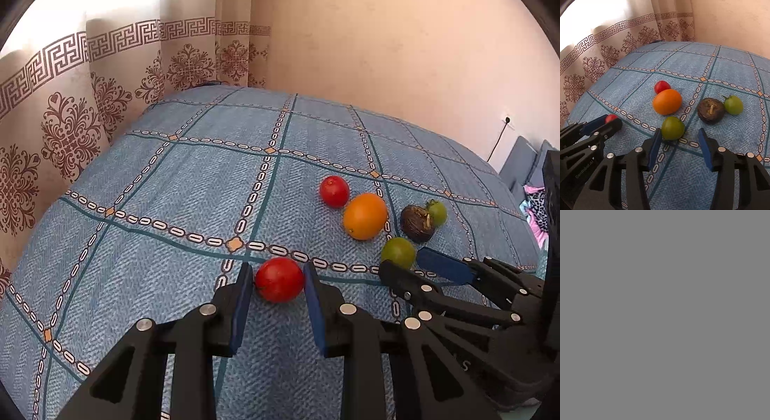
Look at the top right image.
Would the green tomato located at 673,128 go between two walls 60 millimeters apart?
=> Yes
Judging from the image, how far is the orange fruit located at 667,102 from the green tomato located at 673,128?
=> 39 millimeters
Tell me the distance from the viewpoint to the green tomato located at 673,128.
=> 111 millimeters
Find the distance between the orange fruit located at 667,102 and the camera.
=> 133 millimeters
